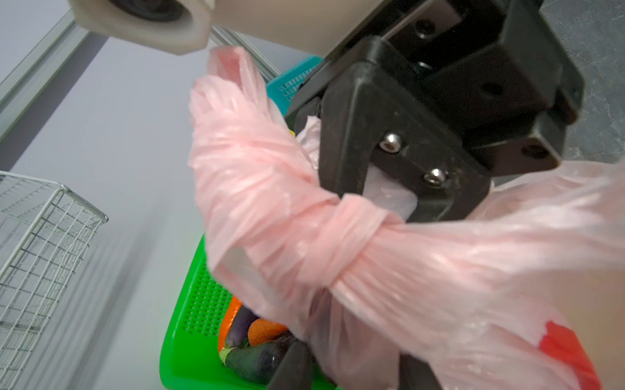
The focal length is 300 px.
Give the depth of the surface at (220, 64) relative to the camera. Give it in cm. ~9.5 cm.
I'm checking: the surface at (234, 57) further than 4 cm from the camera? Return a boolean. True
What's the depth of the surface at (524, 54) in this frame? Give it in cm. ~7.0 cm.
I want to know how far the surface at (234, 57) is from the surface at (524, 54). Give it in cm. ~8.2 cm.
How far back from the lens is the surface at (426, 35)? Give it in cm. ~8.3 cm.
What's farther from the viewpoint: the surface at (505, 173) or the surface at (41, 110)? The surface at (41, 110).
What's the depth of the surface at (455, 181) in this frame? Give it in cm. ~9.7 cm.
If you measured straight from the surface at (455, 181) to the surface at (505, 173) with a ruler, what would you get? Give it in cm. ~1.9 cm.
